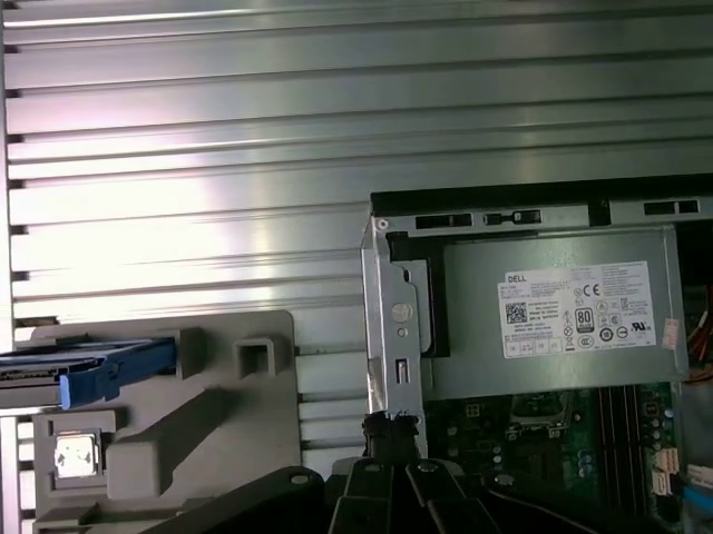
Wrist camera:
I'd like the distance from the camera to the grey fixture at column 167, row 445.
24.2 cm
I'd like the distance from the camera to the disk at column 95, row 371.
22.3 cm
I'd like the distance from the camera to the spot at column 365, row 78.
38.3 cm
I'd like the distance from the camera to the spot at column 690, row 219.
21.2 cm
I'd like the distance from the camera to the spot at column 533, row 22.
38.7 cm
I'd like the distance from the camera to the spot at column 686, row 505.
35.3 cm
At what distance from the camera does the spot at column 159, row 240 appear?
37.5 cm
